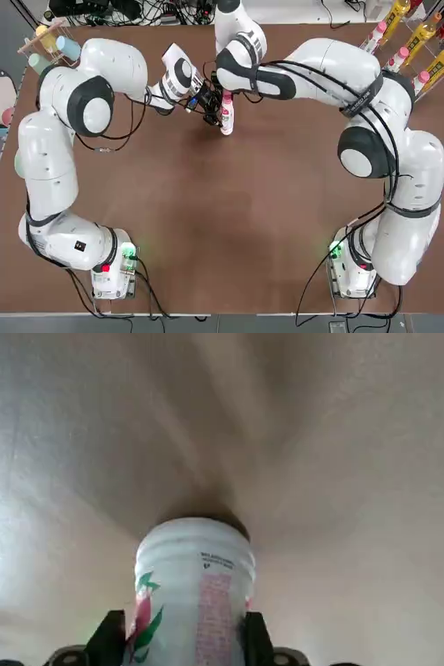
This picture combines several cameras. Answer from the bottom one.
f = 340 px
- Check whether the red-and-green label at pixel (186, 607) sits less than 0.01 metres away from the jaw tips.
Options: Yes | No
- No
